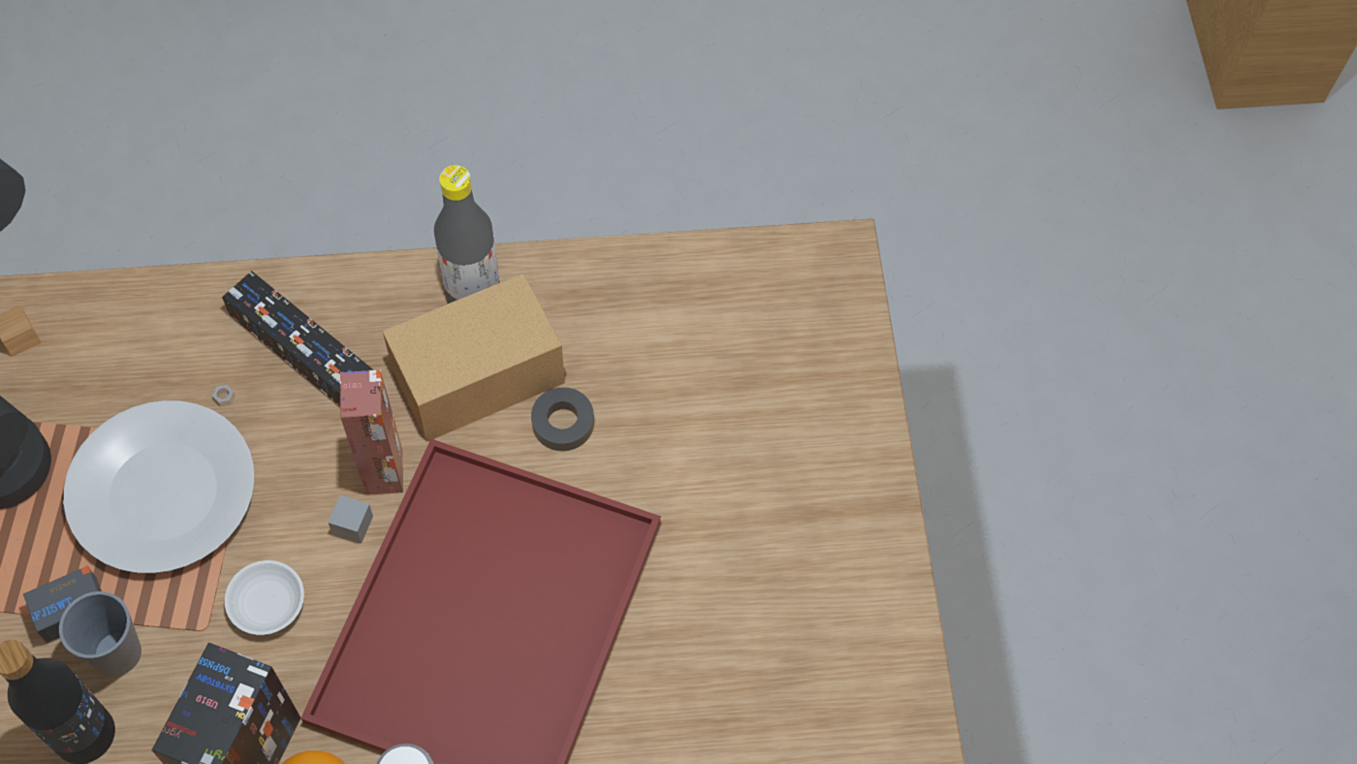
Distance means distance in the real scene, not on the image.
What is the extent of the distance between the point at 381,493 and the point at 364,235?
1.237 m

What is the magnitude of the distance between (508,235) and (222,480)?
123.8cm

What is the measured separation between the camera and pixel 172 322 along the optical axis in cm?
192.6

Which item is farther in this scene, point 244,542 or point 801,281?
point 801,281

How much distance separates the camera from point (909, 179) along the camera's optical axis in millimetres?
3074

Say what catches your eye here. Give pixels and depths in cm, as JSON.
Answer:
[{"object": "plate", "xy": [158, 487], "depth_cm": 183.0}, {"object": "box", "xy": [57, 600], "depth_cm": 173.9}]

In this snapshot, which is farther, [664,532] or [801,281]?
[801,281]

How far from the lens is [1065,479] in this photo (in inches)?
111.03

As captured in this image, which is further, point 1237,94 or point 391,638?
point 1237,94

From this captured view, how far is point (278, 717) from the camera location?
5.442ft

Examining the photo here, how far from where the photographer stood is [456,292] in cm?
188.7

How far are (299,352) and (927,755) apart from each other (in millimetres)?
761

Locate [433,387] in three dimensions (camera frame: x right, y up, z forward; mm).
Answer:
(-247, -5, 1801)

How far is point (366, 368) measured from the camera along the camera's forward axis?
1859 mm

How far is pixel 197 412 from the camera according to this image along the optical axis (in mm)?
1853

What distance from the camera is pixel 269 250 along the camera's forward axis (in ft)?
9.781

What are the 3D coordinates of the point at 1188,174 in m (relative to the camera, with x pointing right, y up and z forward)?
(0.886, 0.361, 3.092)

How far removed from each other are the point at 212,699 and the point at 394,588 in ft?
0.853
